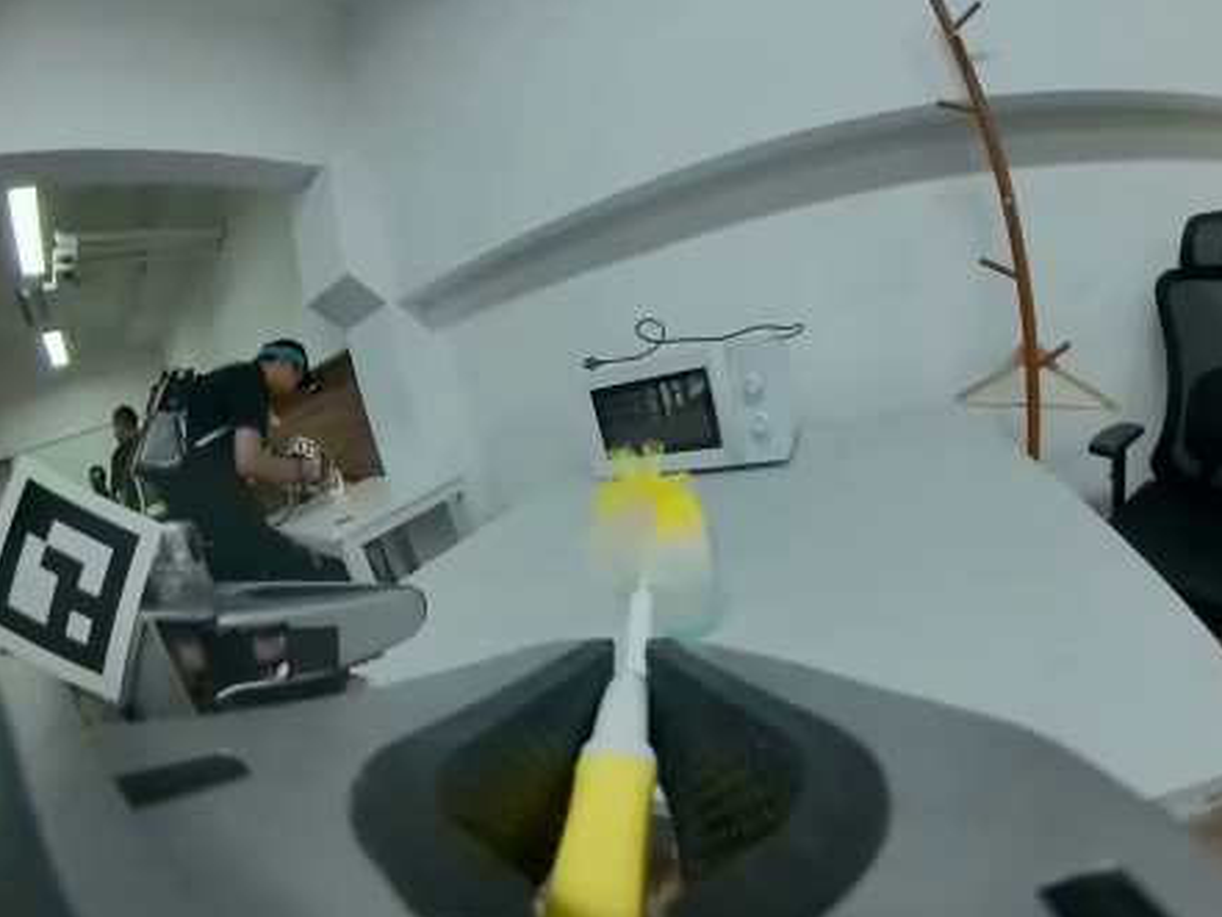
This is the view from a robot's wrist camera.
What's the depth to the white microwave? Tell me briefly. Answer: Close to 30.4 inches.
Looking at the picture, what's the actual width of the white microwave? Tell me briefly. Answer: Around 9.6 inches across.
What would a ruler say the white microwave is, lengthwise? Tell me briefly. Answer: 15.9 inches.
